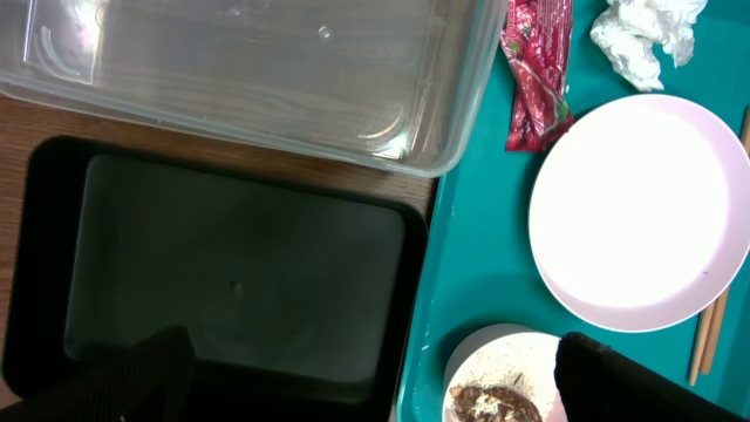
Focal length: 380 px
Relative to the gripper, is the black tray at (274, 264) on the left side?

yes

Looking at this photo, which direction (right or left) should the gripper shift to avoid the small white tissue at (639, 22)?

left

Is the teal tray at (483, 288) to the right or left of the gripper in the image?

right

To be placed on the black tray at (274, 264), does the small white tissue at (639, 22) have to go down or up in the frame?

down

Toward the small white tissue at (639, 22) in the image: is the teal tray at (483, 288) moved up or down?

up

